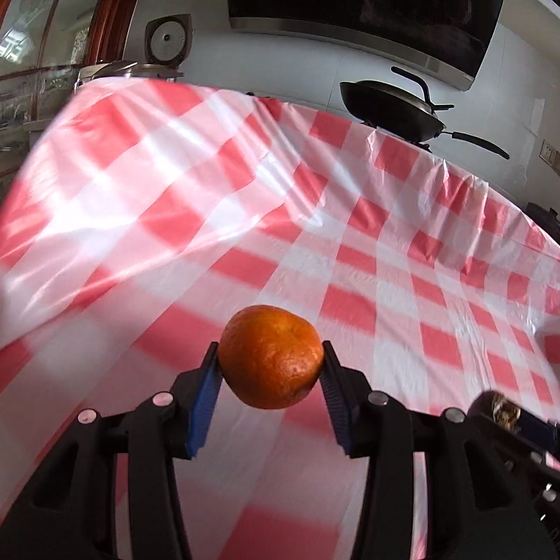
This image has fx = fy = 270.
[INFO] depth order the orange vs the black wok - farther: the black wok
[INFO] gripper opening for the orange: 0.042 m
